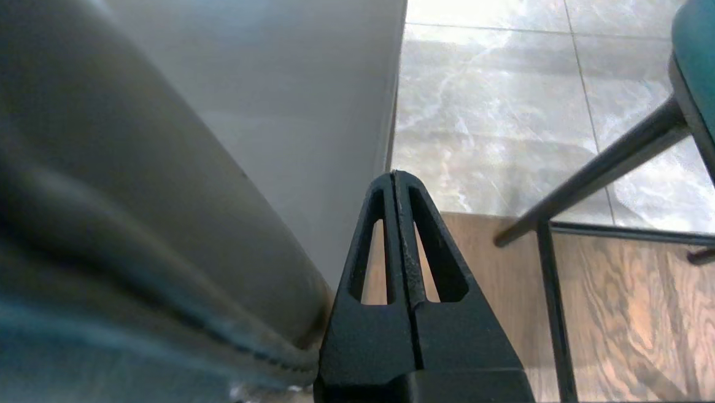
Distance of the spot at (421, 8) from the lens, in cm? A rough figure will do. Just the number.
120
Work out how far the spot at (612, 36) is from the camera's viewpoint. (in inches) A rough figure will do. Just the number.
45
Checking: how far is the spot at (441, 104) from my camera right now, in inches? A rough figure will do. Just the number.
40
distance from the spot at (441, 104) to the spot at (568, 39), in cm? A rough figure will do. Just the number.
46
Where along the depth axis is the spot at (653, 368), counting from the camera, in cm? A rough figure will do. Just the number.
73
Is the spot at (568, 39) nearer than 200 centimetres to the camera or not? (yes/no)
Yes.
